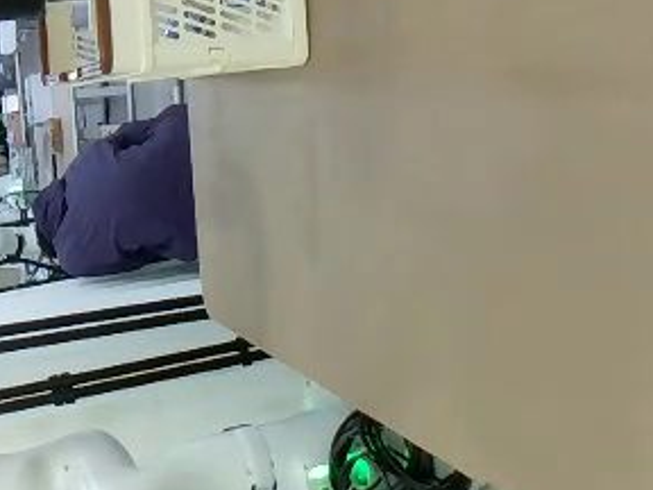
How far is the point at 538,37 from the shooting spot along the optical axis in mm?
510

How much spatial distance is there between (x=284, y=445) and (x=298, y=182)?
36.9 centimetres

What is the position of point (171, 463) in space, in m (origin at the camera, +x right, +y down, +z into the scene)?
(-0.193, 0.273, 0.984)

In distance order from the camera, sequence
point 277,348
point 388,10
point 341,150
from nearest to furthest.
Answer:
point 388,10, point 341,150, point 277,348

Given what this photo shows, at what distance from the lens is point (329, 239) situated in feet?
2.630

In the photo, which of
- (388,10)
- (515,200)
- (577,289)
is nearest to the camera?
(577,289)

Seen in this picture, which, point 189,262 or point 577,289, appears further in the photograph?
point 189,262

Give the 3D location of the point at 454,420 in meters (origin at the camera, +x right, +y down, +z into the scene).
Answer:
(0.104, 0.140, 0.641)

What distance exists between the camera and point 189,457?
0.998 meters

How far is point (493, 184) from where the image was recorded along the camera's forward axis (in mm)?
570

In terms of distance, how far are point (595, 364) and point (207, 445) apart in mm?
643

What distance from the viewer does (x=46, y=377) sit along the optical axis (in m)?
1.603

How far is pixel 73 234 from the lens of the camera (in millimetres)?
2159

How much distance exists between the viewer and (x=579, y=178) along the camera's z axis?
49.3 centimetres

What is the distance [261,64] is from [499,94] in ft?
0.966

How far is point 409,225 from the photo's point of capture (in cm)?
67.0

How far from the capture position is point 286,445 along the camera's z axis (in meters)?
1.029

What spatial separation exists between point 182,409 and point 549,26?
4.489 feet

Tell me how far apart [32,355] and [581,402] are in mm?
1357

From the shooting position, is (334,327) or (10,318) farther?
(10,318)

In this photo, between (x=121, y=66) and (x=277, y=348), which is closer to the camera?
(x=121, y=66)

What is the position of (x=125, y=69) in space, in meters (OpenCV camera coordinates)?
(-0.176, -0.158, 0.700)

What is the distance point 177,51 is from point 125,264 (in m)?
1.574
